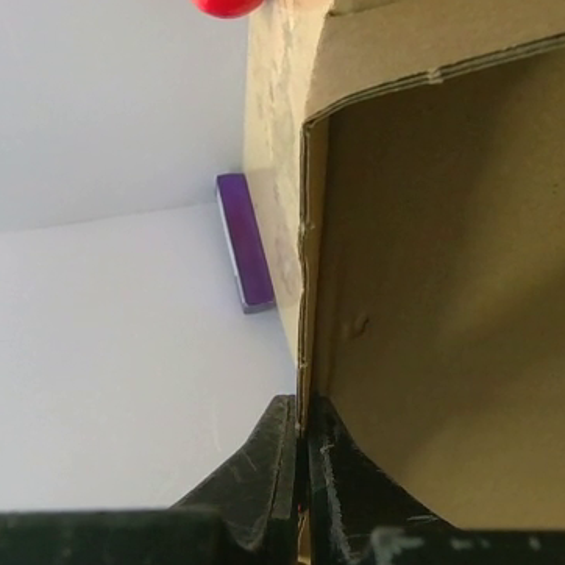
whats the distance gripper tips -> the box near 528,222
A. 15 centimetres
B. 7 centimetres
B. 7 centimetres

